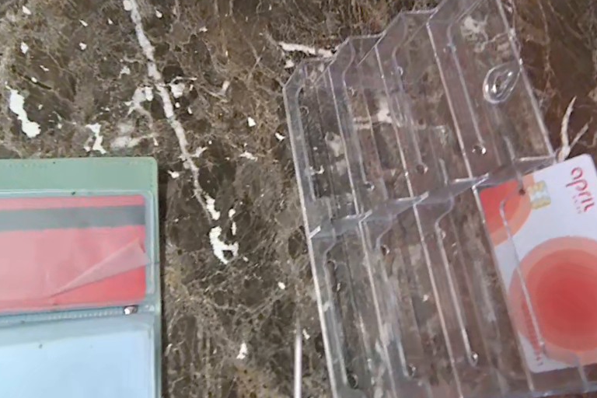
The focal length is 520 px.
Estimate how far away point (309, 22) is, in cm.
38.0
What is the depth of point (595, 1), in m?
0.460
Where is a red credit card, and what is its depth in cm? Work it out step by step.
Location: (55, 249)
Endpoints: (54, 197), (56, 309)
Apparent size = sqrt((56 - 54)^2 + (309 - 197)^2) = 112 px
Actual size ≈ 5.6 cm
Depth = focal length * actual size / apparent size = 520 * 5.6 / 112 = 26.0 cm
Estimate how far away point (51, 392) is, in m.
0.250
